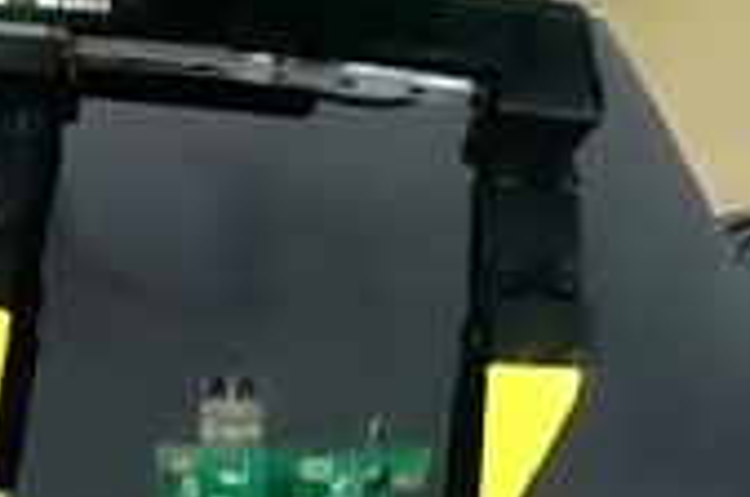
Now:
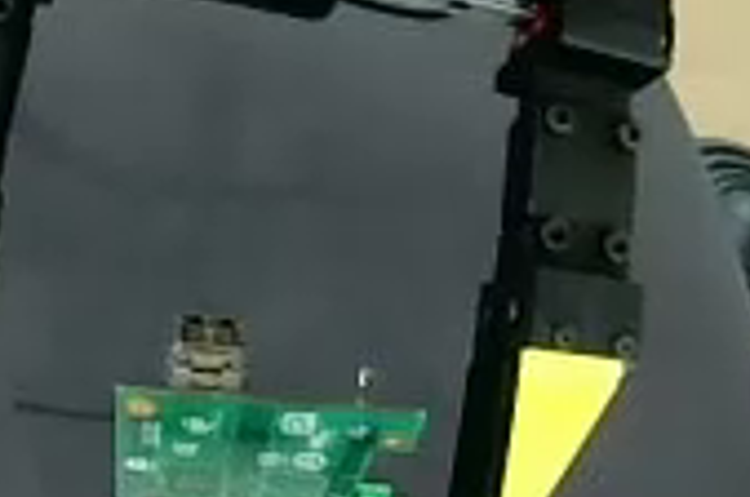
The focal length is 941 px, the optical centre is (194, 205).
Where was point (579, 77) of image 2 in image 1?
[520, 138]
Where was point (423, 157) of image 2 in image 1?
[444, 249]
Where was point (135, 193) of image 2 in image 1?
[175, 304]
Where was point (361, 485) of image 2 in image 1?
out of view
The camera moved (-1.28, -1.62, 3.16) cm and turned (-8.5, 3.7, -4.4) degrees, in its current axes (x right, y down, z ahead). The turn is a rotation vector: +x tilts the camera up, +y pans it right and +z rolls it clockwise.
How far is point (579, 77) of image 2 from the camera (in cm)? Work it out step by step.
Same point in image 1: (520, 138)
Lens distortion: too large to triangulate
Depth: about 15.1 cm
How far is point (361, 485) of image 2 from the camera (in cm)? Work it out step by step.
Same point in image 1: out of view, so can't triangulate
Depth: about 20.9 cm
